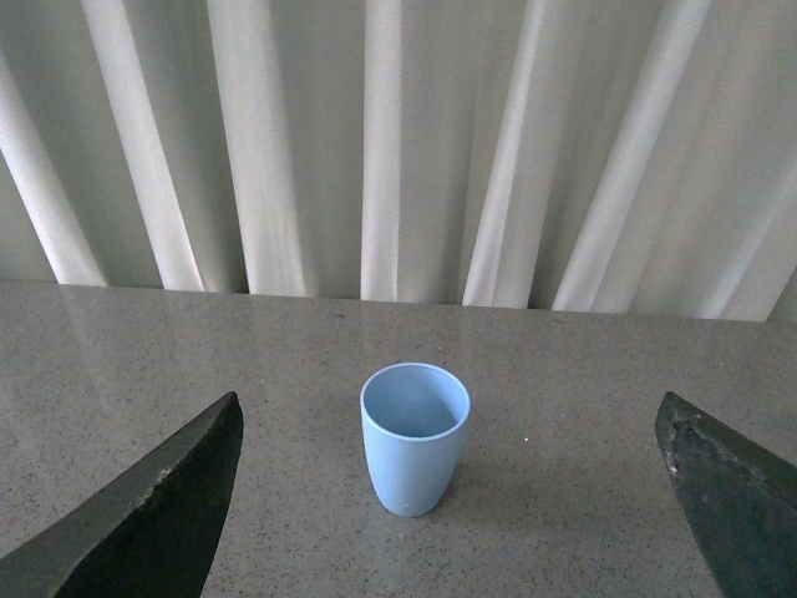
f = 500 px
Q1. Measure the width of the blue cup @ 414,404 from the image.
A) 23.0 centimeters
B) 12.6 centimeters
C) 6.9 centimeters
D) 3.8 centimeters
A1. C)

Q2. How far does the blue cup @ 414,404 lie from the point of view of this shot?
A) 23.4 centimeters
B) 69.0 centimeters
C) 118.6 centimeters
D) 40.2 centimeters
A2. D)

